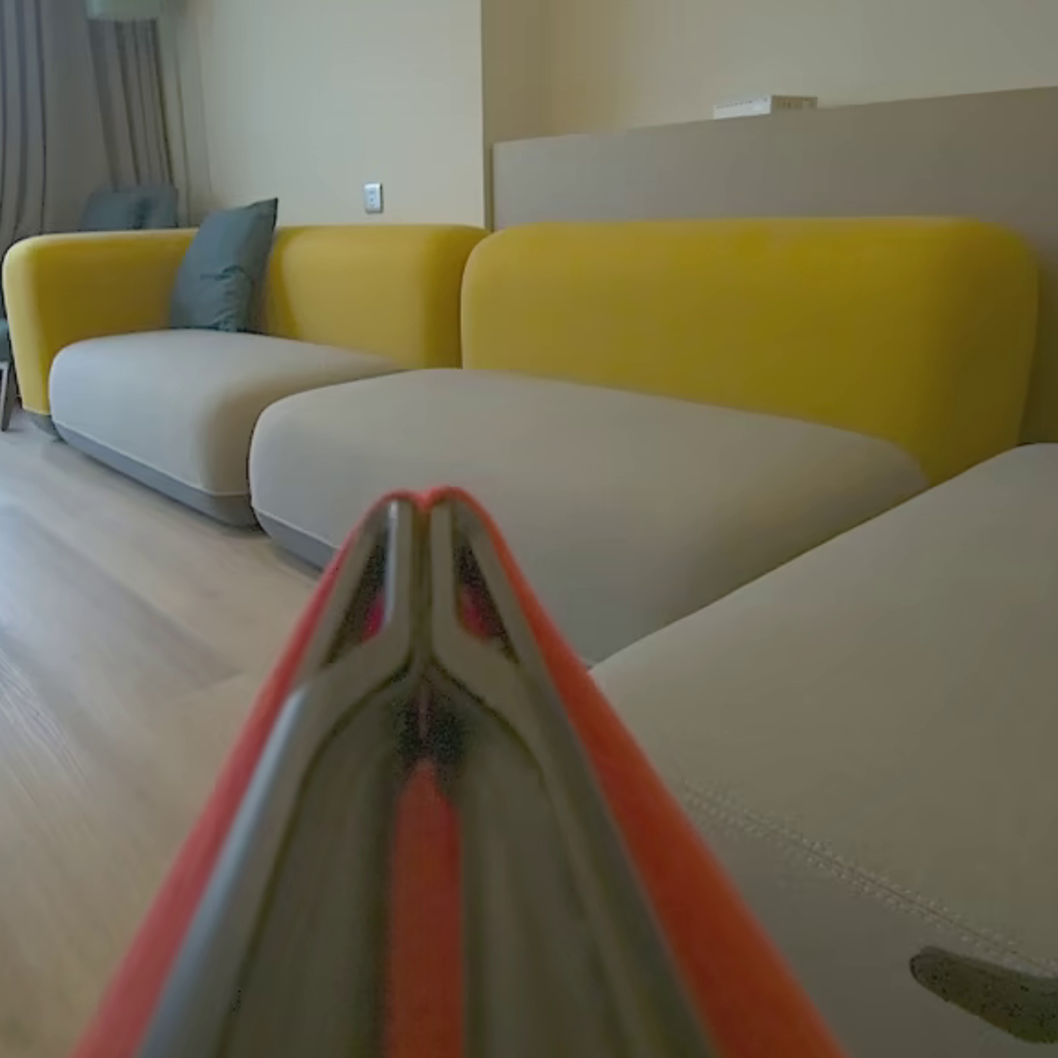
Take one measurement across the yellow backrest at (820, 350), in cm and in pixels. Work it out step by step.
Physical size ≈ 113.4 cm
Edges: (465, 350), (1033, 350)
Size in the image = 1033 - 465 = 568 px
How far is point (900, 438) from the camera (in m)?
1.372
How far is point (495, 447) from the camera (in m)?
1.357
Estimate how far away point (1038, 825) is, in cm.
48.7
